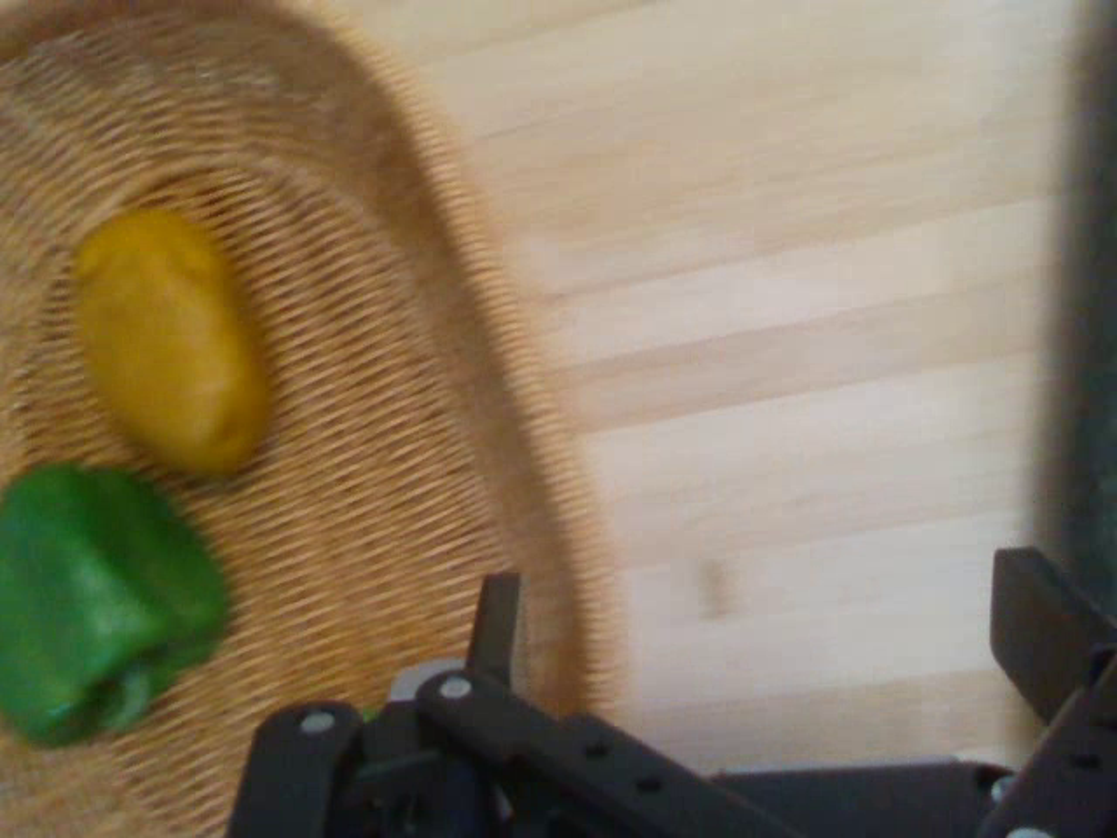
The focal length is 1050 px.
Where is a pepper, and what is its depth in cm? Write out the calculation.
Pixel: (114, 597)
Endpoints: (114, 468), (114, 728)
Size in the image = 728 - 468 = 260 px
Physical size ≈ 8.8 cm
Depth = focal length · physical size / size in the image = 1050 · 8.8 / 260 = 35.5 cm
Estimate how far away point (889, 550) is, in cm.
34.2
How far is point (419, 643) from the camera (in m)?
0.366
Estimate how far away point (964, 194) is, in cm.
34.1
